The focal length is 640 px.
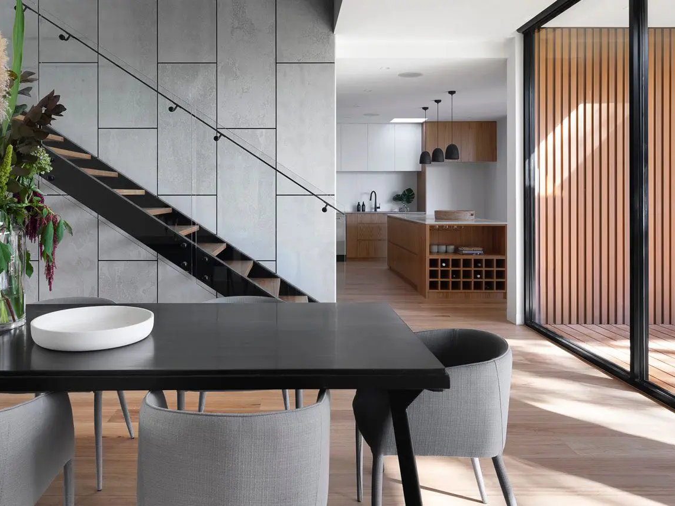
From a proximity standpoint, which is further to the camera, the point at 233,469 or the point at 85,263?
the point at 85,263

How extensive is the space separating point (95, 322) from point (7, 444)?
0.65 meters

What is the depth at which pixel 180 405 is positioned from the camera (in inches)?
96.4

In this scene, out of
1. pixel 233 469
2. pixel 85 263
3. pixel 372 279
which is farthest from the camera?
pixel 372 279

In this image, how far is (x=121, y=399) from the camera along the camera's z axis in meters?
2.99

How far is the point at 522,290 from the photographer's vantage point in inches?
241

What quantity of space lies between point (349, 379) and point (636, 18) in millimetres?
3617

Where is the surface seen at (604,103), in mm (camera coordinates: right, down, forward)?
(2330, -1304, 5713)

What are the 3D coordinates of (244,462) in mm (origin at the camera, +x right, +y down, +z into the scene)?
(-203, 454, 1383)

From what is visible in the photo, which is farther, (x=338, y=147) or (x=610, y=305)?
(x=338, y=147)

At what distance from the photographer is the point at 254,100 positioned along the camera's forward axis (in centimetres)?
577

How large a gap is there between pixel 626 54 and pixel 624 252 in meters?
1.73

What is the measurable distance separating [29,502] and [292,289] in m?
4.09

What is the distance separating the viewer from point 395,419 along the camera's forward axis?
1.80 m

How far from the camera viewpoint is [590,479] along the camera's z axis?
106 inches

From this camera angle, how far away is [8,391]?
4.85 feet

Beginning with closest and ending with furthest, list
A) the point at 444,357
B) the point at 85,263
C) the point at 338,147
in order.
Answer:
1. the point at 444,357
2. the point at 85,263
3. the point at 338,147

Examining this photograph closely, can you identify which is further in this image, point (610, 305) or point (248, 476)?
point (610, 305)

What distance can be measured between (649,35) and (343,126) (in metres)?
7.02

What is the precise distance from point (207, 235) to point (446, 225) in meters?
3.26

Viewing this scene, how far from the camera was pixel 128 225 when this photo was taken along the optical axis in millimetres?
4419

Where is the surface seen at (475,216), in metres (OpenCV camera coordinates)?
(2.62, -0.70, 12.33)

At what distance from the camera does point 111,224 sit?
496 cm
